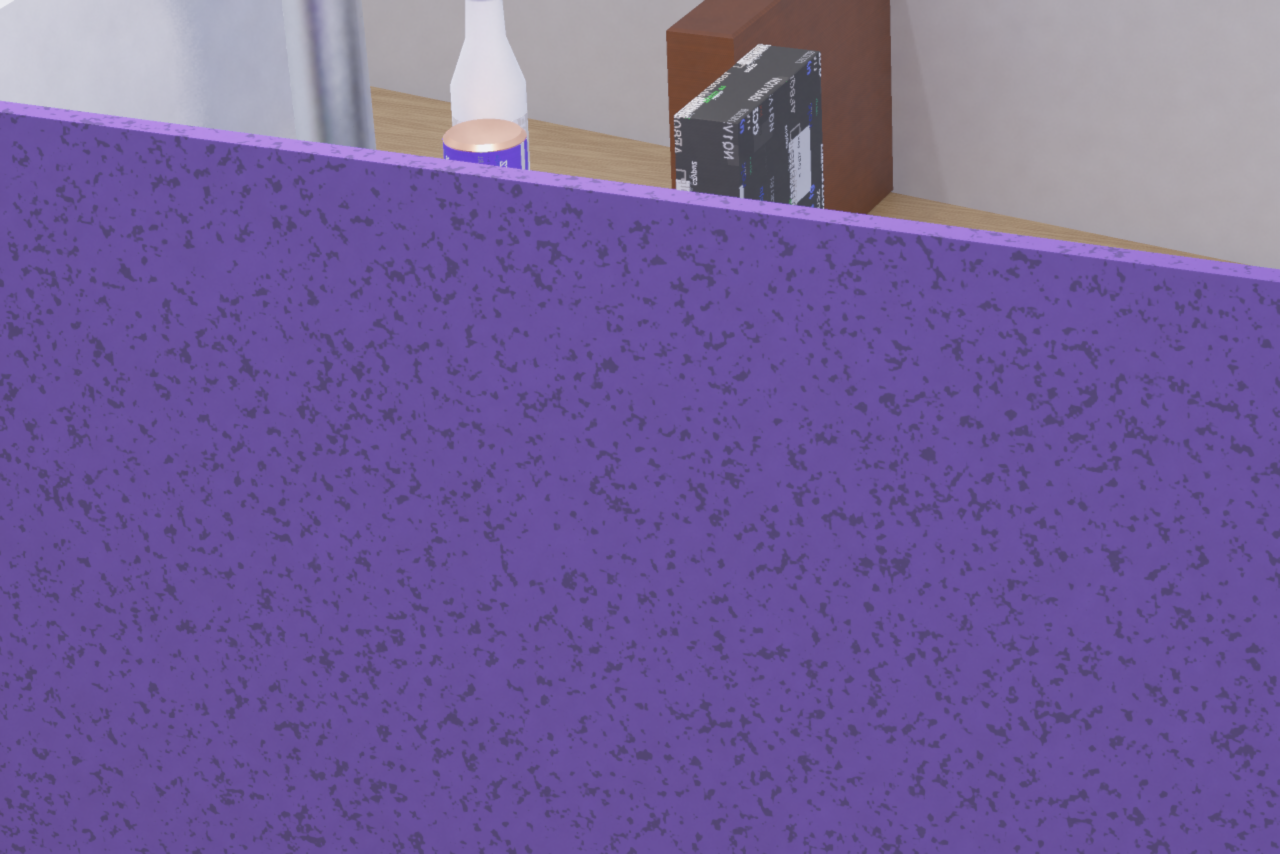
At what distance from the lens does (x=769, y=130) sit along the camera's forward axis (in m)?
4.152

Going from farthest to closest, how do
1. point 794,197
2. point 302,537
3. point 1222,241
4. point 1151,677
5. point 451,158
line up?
point 1222,241
point 794,197
point 451,158
point 302,537
point 1151,677

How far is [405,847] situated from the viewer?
3517mm

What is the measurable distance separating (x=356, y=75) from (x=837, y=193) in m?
2.368

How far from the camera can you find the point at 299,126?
13.839 ft

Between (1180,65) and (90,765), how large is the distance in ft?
10.007

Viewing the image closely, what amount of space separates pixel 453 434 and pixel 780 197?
89.6 cm

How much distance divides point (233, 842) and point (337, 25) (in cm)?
86.4

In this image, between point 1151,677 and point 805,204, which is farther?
point 805,204

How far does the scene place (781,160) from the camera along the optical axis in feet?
13.735

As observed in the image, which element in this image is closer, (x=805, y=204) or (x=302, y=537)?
(x=302, y=537)

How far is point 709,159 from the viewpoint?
161.75 inches

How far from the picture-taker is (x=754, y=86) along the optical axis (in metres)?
4.162

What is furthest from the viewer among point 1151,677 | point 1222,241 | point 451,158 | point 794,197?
point 1222,241

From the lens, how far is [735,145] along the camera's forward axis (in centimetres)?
409.3

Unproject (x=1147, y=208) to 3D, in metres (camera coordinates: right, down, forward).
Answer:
(0.666, -0.287, 6.474)

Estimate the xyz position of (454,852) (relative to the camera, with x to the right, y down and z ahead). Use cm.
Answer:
(-13.2, 30.2, 350.0)

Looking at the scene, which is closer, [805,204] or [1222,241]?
[805,204]

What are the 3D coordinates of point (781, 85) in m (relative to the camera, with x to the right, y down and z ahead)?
(0.119, -0.288, 4.163)

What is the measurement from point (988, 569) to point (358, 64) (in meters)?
1.147

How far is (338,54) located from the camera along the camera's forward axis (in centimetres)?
417.3

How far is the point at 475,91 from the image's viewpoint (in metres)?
3.887

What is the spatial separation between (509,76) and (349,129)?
1.140 ft
